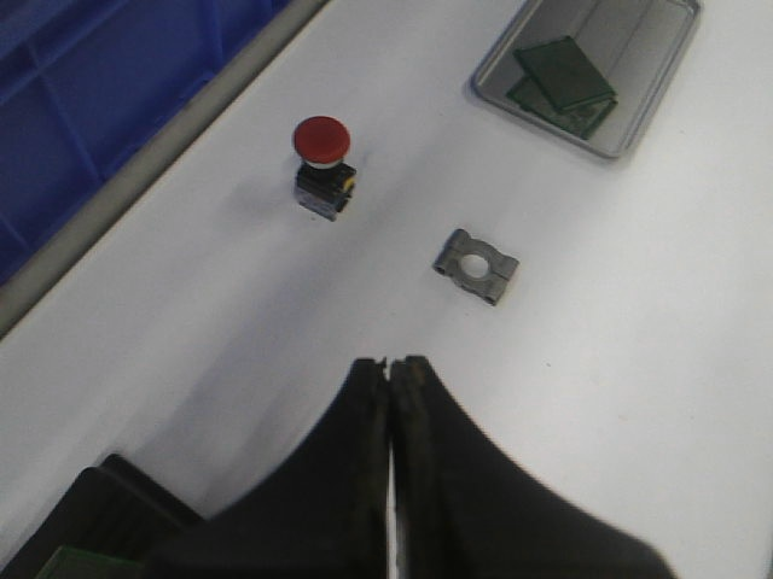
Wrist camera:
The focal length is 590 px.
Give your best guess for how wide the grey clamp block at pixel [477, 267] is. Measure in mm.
53

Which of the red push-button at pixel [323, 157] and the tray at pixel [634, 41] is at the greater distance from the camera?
tray

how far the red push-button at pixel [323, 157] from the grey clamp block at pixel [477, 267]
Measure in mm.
141

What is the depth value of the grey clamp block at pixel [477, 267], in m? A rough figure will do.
0.44

